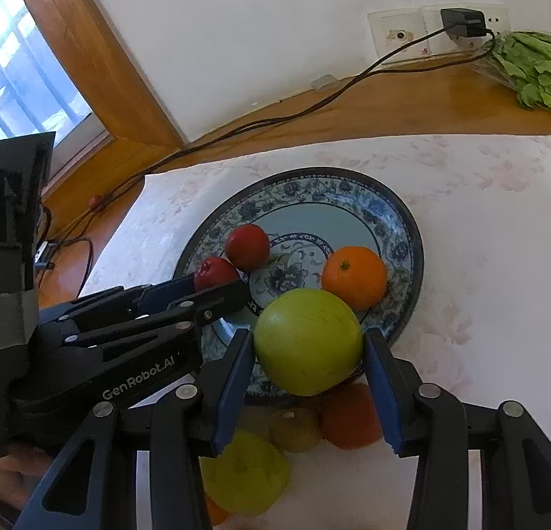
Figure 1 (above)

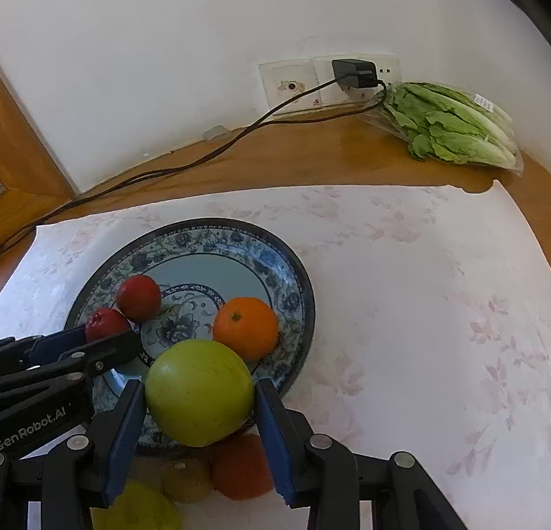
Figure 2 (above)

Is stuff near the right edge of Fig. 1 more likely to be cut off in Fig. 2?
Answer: no
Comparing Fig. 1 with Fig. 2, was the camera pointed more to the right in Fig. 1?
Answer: no
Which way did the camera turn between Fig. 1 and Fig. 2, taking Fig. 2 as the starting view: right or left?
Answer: left
